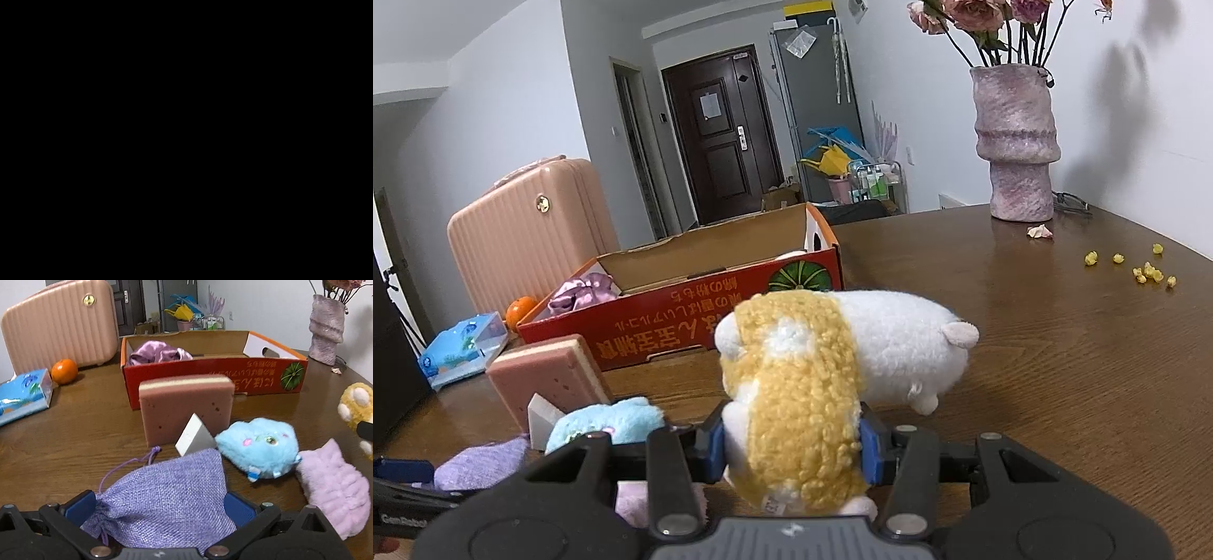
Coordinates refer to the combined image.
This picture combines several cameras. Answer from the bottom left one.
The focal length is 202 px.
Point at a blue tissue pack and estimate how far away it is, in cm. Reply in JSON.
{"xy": [19, 398], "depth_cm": 29.1}
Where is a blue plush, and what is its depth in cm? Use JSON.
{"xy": [259, 446], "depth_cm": 16.5}
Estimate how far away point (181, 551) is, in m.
0.06
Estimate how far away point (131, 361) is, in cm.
29.7
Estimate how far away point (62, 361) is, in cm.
38.5
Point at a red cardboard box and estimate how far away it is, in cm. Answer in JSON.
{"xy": [255, 377], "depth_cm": 27.9}
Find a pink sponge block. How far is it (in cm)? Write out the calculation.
Location: (186, 409)
Edges: (141, 414), (233, 402)
Size in pixels = √((233 - 141)² + (414 - 402)²) = 93 px
Real size ≈ 9.8 cm
Distance from the camera = focal length × real size / size in pixels = 202 × 9.8 / 93 = 21.3 cm
